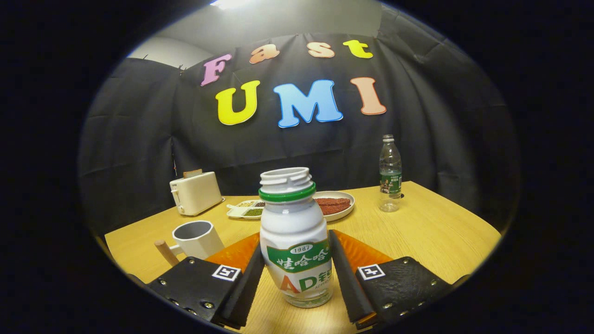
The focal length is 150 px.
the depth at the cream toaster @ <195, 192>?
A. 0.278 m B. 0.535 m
B
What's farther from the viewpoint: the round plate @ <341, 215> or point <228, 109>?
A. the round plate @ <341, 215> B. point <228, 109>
B
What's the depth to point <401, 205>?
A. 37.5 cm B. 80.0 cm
A
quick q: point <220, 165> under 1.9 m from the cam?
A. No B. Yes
B
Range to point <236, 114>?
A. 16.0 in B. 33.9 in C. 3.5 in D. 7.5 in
B
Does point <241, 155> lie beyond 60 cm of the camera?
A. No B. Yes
B
